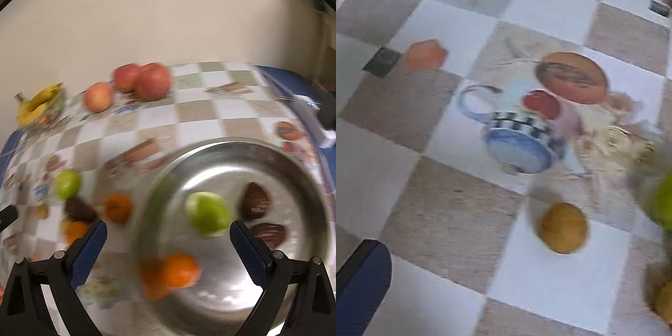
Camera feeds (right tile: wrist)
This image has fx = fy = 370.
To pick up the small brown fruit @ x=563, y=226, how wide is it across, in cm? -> 2.7 centimeters
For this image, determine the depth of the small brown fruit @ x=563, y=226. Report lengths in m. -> 0.181 meters
